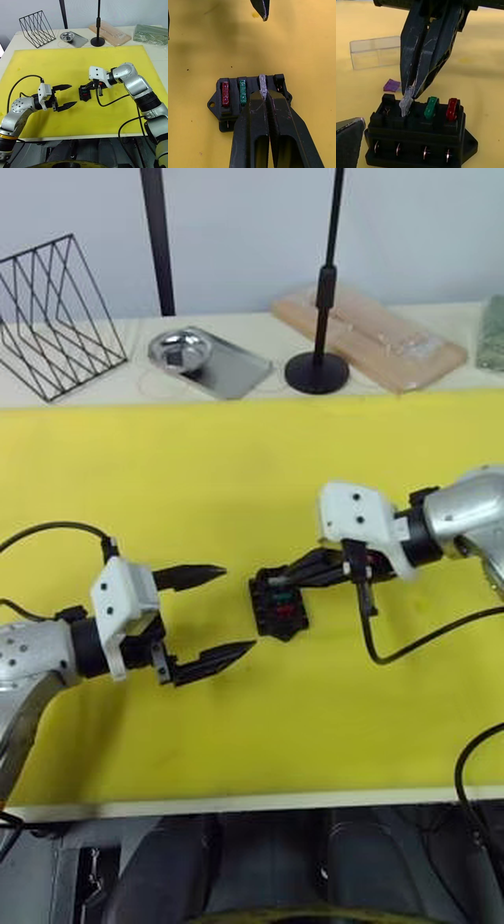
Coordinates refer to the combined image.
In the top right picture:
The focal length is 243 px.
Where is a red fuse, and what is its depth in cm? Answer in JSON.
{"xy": [452, 109], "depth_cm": 16.5}
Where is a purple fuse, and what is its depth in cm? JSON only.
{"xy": [391, 84], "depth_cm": 26.6}
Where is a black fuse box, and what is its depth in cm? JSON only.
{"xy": [417, 140], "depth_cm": 16.6}
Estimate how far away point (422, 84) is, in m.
0.166
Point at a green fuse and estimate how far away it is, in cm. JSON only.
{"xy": [431, 108], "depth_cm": 16.9}
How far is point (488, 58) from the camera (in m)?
0.314
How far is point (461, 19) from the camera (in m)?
0.177
